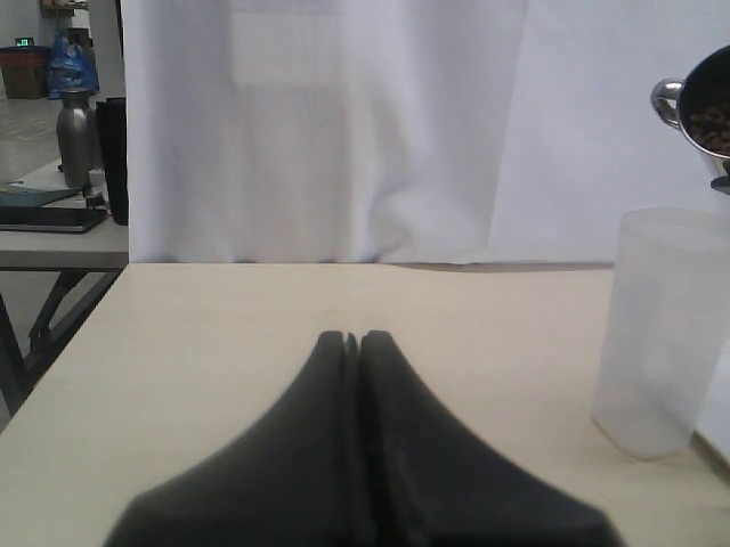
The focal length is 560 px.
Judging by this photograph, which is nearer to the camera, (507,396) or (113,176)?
(507,396)

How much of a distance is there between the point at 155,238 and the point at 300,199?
17.3 cm

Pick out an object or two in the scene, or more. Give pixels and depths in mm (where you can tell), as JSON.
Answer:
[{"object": "mug", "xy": [697, 115]}, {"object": "container", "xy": [665, 332], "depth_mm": 351}]

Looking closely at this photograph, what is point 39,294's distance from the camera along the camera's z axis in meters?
0.801

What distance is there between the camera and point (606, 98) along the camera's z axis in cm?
61.7

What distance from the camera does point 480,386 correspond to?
464 mm

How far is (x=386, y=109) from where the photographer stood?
600 mm

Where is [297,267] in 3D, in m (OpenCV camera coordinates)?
(-0.078, 0.023, 0.666)

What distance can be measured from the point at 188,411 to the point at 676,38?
0.602 metres

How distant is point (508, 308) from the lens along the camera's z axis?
1.933 feet

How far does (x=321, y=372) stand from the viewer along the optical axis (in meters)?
0.094

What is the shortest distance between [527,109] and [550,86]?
33 mm

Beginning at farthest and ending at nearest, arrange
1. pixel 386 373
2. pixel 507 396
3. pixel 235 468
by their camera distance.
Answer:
pixel 507 396
pixel 386 373
pixel 235 468

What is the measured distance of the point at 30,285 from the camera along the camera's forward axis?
2.570ft

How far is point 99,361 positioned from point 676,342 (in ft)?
1.436

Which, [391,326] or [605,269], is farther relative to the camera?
[605,269]

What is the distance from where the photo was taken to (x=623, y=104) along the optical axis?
62.2cm

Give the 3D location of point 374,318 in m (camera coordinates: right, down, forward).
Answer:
(0.012, 0.070, 0.561)
